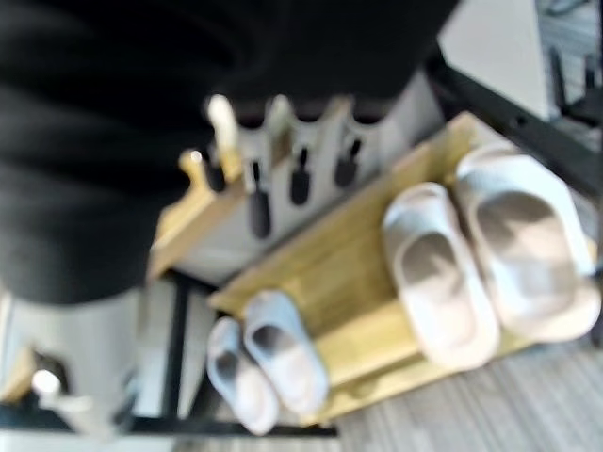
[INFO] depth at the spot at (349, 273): 52.7 cm
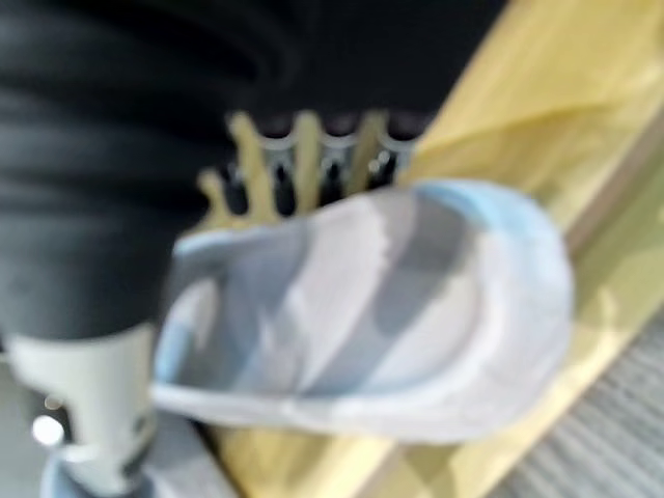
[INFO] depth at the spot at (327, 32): 6.1 cm
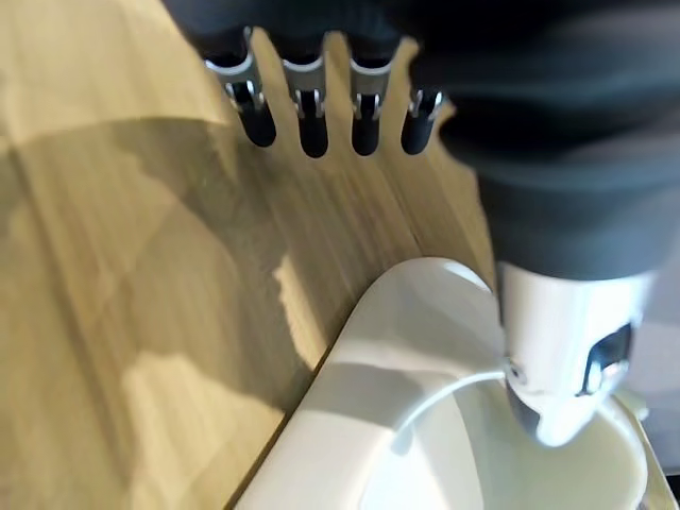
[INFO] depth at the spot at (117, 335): 12.3 cm
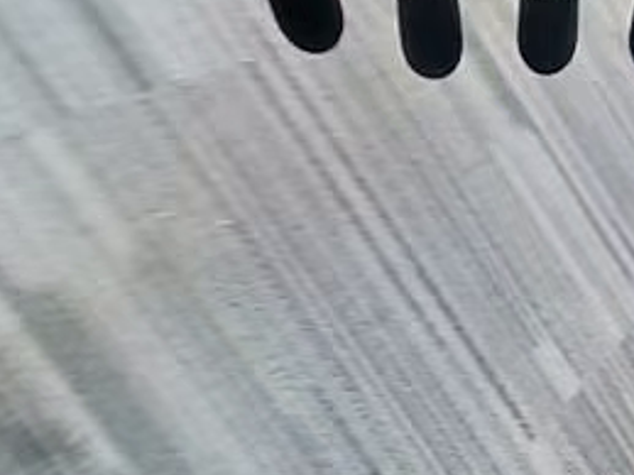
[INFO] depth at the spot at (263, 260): 68.3 cm
